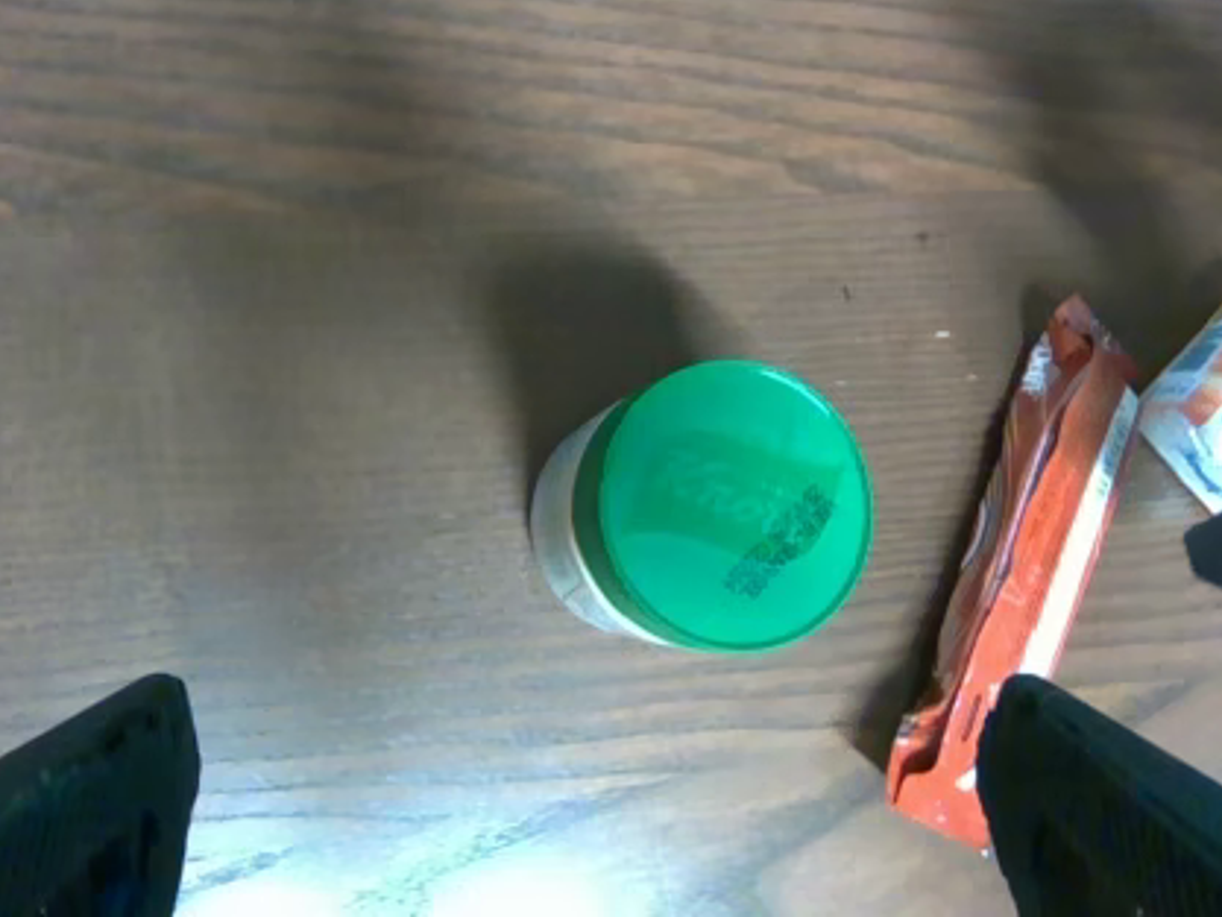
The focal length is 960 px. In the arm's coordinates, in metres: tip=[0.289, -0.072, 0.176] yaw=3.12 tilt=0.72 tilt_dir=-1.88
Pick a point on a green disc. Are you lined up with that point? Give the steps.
Green disc: at (722, 481)
Going straight down, the gripper lands at: (419, 650)
Gap right in the image ≈ 0.057 m
Gap up in the image ≈ 0.040 m
Image right, in the arm's axes = (cos(yaw), sin(yaw)) = (cos(3.12), sin(3.12)) = (-1.000, 0.022)
Image up, in the arm's axes = (-sin(yaw), cos(yaw)) = (-0.022, -1.000)
Move = gap right × image right + gap up × image up = 0.057 × (-1.000, 0.022) + 0.040 × (-0.022, -1.000) = (-0.058, -0.039) m
Goal = tip + move = (0.289, -0.072) + (-0.058, -0.039) = (0.231, -0.111) m
Length of the move = √((-0.058)² + (-0.039)²) = 0.070 m
Lined up (within 0.02 m)? 0.070 ≥ 0.02, so no
